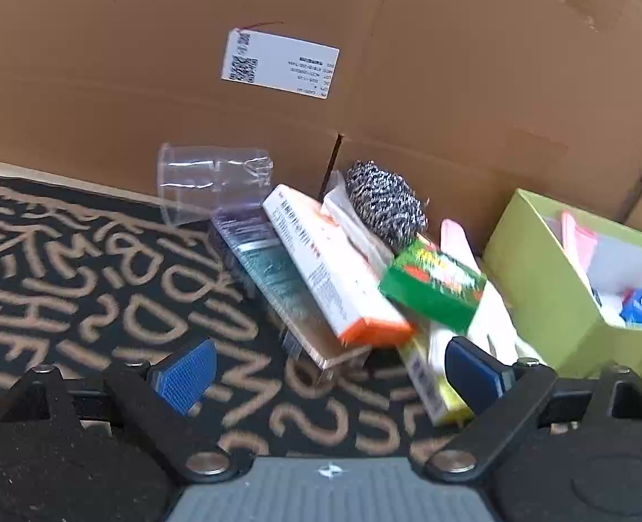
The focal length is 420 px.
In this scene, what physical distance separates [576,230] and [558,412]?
0.321 metres

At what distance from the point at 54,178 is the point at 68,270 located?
12.3 cm

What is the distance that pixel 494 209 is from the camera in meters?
0.355

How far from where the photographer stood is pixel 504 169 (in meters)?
0.331

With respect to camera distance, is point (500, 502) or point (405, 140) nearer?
point (500, 502)

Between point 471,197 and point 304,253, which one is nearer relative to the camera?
point 304,253

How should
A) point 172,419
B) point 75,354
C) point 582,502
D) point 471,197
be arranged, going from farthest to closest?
point 471,197 > point 75,354 > point 172,419 > point 582,502

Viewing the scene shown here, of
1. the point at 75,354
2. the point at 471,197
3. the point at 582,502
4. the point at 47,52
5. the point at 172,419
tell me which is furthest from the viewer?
the point at 471,197

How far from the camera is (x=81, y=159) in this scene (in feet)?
0.995

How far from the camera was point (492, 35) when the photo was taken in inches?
10.18

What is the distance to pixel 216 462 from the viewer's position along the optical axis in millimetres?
62

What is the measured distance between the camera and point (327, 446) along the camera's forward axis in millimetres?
200

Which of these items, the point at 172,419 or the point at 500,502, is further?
the point at 172,419

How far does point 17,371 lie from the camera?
0.559 feet

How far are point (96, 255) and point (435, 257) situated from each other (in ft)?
0.749

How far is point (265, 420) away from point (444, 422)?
0.344 ft

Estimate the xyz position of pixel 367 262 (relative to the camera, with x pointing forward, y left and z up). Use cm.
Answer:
(25.9, -2.9, -0.1)

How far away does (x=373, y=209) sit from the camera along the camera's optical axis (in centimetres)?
28.5

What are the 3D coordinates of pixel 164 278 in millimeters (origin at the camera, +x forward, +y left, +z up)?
(260, 102, -12)

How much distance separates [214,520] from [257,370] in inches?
7.17

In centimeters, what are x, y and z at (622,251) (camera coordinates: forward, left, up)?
(35.8, -31.9, 0.6)

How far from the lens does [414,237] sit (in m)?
0.284

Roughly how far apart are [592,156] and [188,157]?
1.165 feet
